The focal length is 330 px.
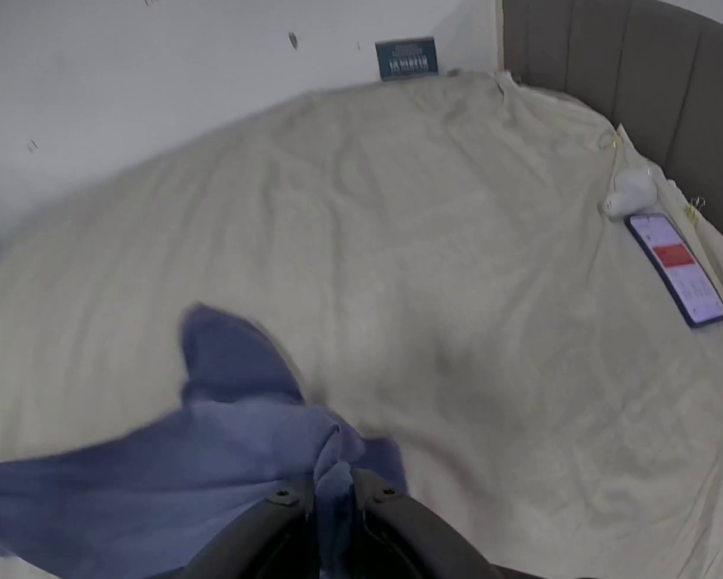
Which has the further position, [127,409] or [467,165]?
[467,165]

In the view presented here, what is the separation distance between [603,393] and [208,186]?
0.650 m

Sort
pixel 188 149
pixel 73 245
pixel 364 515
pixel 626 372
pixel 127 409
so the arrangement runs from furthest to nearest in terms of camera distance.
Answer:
pixel 188 149 → pixel 73 245 → pixel 127 409 → pixel 626 372 → pixel 364 515

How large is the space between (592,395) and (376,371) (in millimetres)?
189

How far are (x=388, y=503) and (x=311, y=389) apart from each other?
0.210 m

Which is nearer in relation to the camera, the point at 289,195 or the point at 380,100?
the point at 289,195

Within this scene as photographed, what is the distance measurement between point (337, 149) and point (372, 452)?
48.7cm

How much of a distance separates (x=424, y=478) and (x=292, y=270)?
253mm

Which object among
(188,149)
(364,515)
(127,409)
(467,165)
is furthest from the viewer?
(188,149)

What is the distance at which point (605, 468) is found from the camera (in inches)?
7.45

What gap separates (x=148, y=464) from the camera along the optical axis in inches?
8.88

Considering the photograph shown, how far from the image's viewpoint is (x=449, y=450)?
226 mm

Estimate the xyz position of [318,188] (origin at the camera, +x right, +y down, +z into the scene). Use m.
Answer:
(-0.060, -0.147, 0.471)

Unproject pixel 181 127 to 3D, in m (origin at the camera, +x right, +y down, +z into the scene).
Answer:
(-0.547, -0.524, 0.875)

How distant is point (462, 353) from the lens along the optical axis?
0.275 metres

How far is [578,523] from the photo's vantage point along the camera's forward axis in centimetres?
16.9

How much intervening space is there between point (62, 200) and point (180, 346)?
46.43 inches

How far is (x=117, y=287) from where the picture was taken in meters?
0.420

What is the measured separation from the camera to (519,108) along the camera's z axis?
1.836 feet

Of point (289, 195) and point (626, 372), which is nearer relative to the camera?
point (626, 372)

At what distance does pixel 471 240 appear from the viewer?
35.6 centimetres

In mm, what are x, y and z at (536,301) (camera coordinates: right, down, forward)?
(167, 8, 292)

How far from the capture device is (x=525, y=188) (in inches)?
15.70
